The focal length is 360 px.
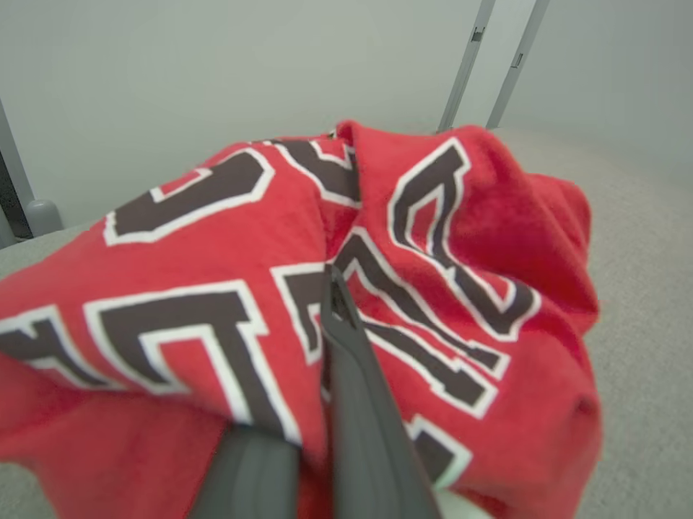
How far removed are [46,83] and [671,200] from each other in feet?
2.594

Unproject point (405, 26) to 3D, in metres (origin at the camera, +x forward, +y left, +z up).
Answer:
(0.761, -0.127, 0.508)

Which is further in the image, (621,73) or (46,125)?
(621,73)

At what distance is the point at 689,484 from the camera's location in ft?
0.563

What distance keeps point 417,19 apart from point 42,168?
0.776 metres

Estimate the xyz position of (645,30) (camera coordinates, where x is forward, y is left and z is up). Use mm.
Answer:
(768, -652, 499)

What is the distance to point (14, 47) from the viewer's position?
34.0 cm

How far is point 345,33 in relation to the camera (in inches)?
25.92

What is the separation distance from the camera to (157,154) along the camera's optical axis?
525mm

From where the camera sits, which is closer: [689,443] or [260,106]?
[689,443]

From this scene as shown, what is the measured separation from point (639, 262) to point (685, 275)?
0.045 metres

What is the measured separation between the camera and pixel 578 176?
1.577 feet

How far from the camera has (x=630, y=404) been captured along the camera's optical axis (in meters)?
0.201

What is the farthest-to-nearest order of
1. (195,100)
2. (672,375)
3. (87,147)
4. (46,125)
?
(195,100), (87,147), (46,125), (672,375)

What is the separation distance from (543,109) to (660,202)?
638 mm

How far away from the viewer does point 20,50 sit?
1.131 feet

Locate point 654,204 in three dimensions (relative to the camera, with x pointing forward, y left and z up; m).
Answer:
(0.446, -0.378, 0.068)

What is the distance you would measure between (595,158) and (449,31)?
53.9 cm

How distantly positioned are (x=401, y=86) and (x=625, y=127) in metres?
0.543

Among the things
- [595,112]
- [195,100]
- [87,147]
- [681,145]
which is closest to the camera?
[87,147]

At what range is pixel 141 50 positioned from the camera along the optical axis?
17.06 inches

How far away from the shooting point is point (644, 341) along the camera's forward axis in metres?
0.243

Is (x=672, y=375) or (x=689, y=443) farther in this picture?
(x=672, y=375)
